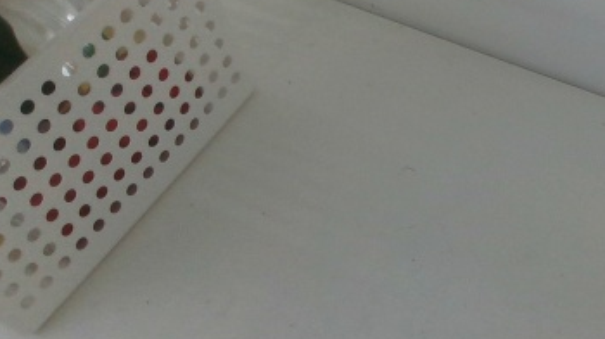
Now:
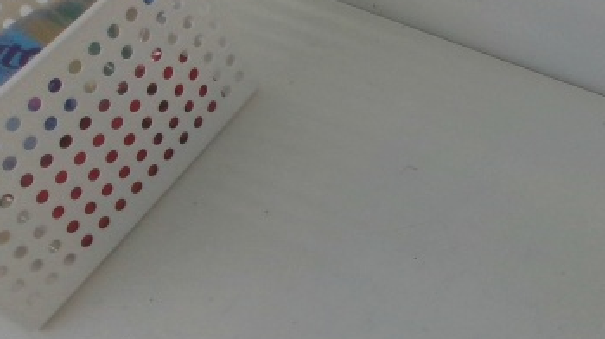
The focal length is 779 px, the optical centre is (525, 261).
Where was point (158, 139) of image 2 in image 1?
[153, 141]
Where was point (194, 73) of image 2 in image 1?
[190, 75]
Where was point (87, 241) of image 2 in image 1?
[82, 244]
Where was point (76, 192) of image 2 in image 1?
[71, 195]
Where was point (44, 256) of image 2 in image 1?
[38, 259]
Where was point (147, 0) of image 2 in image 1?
[142, 1]
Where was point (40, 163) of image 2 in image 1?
[34, 166]
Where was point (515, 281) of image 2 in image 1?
[514, 282]
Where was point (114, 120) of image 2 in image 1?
[109, 122]
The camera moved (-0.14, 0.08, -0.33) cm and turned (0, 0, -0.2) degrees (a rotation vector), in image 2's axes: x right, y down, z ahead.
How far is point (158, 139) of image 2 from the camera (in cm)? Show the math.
In image 1: (153, 141)
Lens distortion: small
With the camera's turn undone = (153, 141) rotated by (0, 0, 0.2) degrees = (153, 140)
Shift in x = 153 - 158 = -5 px, too small to triangulate
Estimated depth ~ 51.2 cm
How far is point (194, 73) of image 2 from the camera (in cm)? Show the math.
In image 1: (190, 75)
Lens distortion: small
With the camera's turn undone = (190, 75) rotated by (0, 0, 0.2) degrees = (191, 74)
Shift in x = 191 - 194 = -3 px, too small to triangulate
Estimated depth ~ 52.0 cm
